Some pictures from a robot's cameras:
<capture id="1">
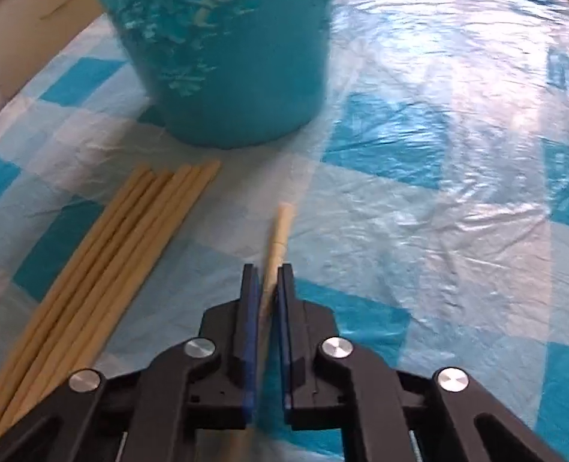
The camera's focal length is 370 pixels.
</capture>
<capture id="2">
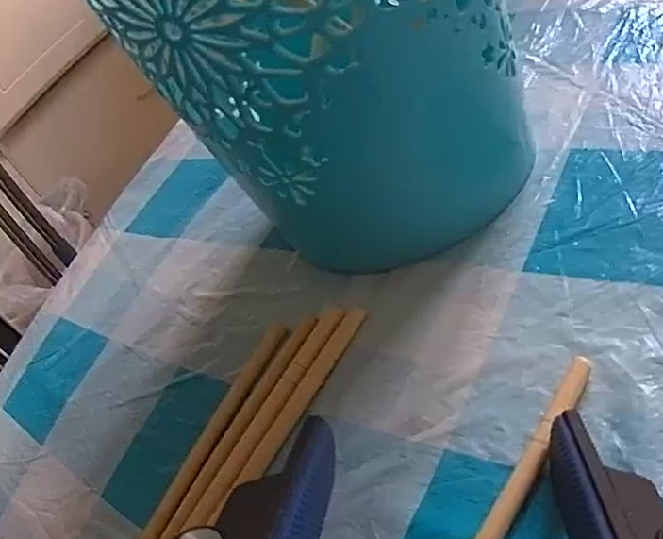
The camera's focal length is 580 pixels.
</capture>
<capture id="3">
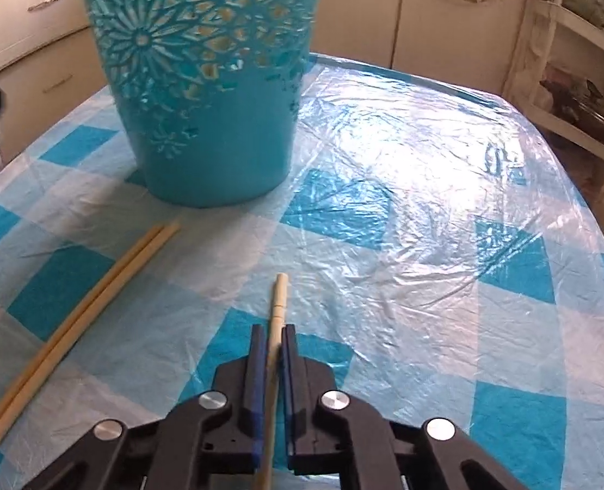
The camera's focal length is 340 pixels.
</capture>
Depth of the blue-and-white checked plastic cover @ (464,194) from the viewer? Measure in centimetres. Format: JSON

{"value_cm": 20.5}

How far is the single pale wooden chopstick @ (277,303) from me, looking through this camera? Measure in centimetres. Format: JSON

{"value_cm": 13.8}

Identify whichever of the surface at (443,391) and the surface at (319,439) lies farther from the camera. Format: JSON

{"value": "surface at (443,391)"}

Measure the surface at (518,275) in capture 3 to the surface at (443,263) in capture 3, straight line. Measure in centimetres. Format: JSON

{"value_cm": 5.0}

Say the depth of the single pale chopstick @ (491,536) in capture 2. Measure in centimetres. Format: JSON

{"value_cm": 11.1}

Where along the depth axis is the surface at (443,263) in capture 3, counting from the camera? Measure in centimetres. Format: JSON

{"value_cm": 16.3}

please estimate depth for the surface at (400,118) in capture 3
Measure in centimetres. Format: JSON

{"value_cm": 27.1}

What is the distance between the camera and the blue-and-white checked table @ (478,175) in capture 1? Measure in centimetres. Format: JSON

{"value_cm": 15.0}

